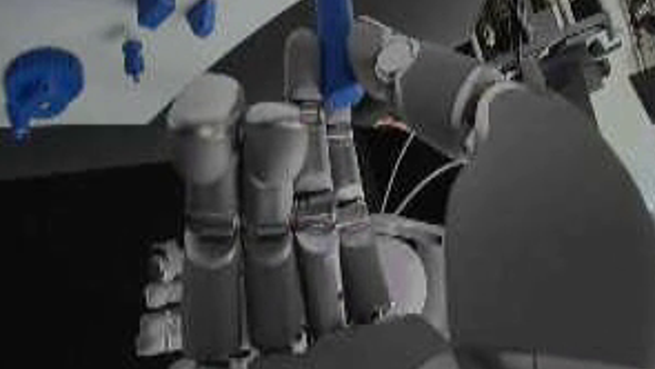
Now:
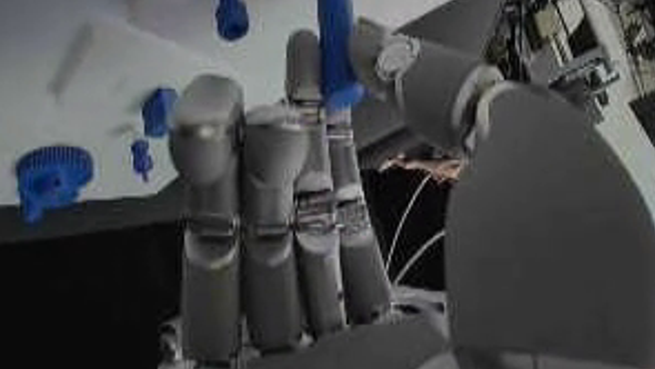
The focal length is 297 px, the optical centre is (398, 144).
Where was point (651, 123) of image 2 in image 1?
[650, 99]
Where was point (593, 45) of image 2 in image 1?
[597, 10]
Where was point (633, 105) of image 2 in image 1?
[634, 79]
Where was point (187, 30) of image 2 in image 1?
out of view
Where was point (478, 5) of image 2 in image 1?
out of view
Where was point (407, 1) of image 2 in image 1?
out of view
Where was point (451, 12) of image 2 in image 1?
out of view
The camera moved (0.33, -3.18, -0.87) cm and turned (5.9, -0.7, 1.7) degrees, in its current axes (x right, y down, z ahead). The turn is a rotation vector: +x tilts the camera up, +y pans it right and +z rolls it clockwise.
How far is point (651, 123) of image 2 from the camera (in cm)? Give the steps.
In image 1: (650, 99)
Lens distortion: too large to triangulate
Depth ~ 224.9 cm
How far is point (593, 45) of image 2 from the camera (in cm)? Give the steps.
In image 1: (597, 10)
Lens distortion: too large to triangulate
Depth ~ 120.1 cm
